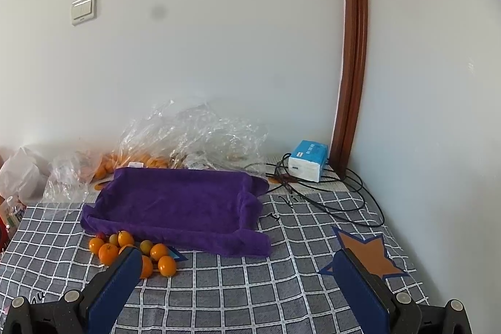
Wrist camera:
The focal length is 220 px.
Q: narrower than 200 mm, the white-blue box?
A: yep
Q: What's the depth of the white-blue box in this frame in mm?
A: 559 mm
